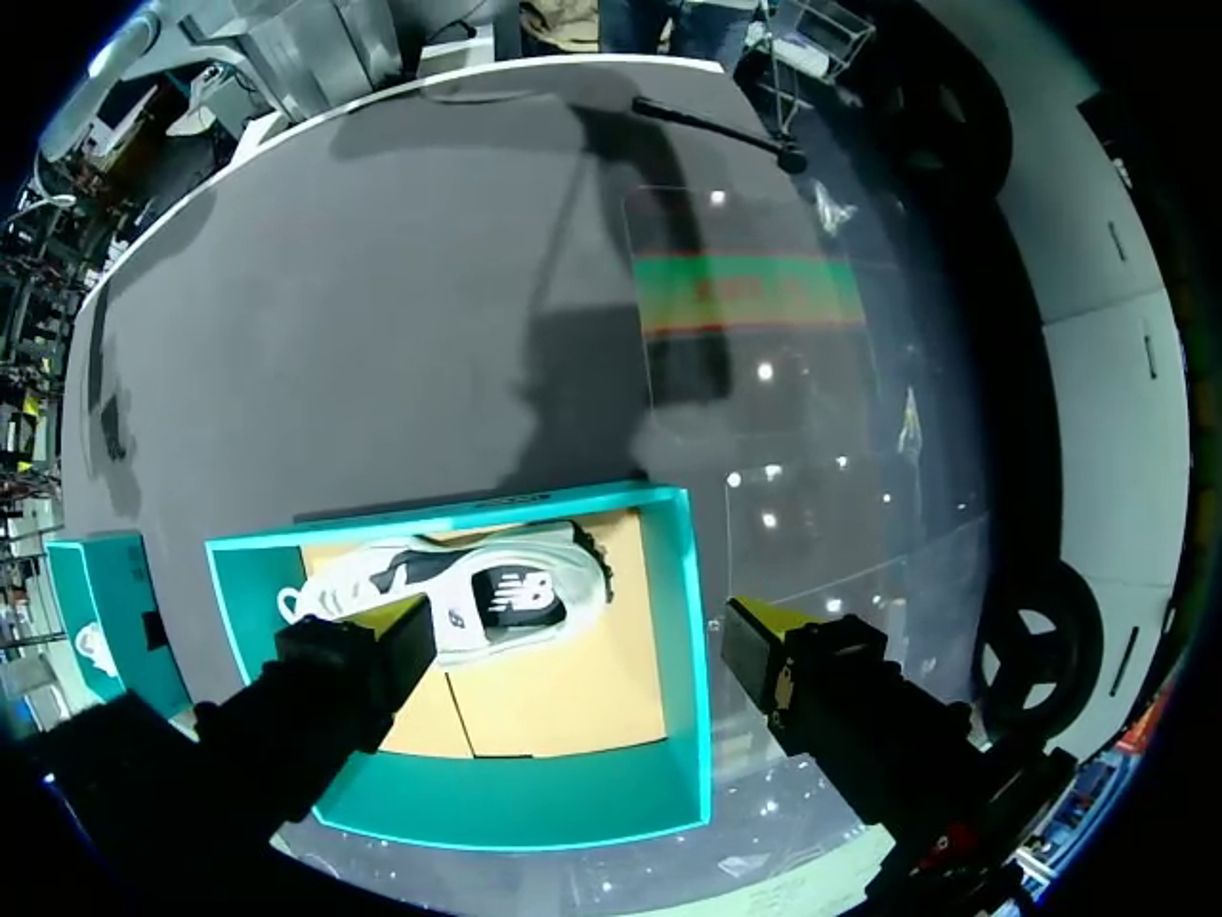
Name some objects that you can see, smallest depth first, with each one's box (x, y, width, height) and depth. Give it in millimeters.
- white sneaker: [277, 522, 334, 147]; 307 mm
- clear plastic sheet: [624, 187, 247, 254]; 387 mm
- clear plastic sheet: [726, 457, 187, 162]; 388 mm

